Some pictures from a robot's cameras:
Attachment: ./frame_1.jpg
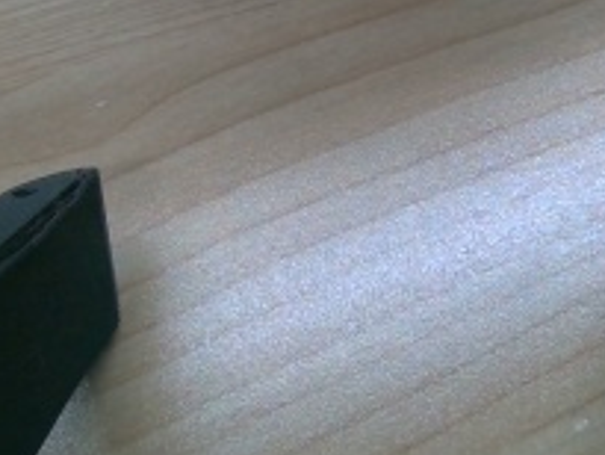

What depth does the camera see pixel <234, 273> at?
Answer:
0.10m.
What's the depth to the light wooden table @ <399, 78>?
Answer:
0.12m.
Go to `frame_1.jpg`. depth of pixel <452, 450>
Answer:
0.09m.
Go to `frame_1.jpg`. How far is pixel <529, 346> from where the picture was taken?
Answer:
0.10m.
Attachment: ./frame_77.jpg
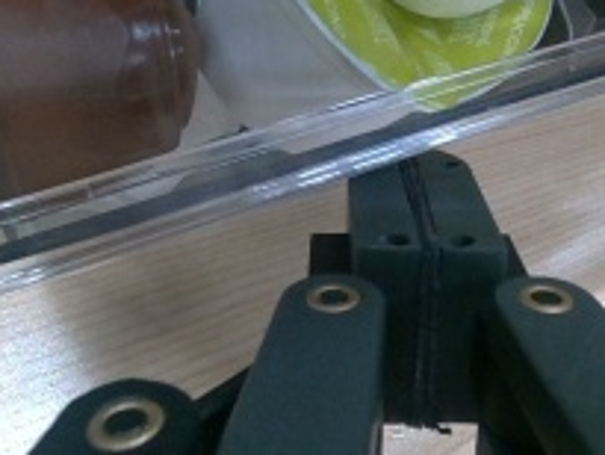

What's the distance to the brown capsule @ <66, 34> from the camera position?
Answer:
0.09m.
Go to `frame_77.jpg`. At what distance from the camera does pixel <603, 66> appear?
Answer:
0.11m.
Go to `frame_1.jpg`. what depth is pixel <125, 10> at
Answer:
0.13m.
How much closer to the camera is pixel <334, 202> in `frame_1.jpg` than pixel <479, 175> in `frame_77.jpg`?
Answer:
0.08m.
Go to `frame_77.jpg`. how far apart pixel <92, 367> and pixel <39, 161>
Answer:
0.08m.
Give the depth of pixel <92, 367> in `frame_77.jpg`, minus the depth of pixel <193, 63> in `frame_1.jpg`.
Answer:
0.03m.
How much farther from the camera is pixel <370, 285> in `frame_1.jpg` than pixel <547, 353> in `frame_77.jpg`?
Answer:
0.03m.
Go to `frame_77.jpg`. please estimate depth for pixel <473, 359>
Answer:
0.09m.
